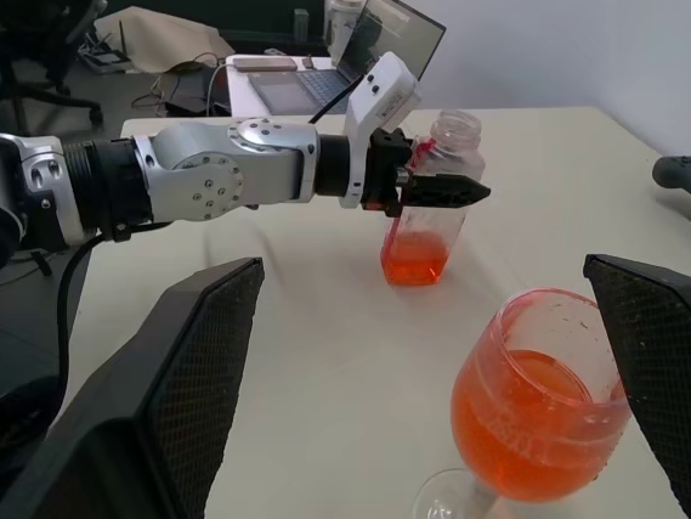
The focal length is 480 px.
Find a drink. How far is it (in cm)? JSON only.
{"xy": [525, 439], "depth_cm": 19.1}
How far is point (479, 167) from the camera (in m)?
0.40
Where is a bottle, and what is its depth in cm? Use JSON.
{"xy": [420, 238], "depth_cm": 41.5}
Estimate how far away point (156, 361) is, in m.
0.06
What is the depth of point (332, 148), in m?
0.36
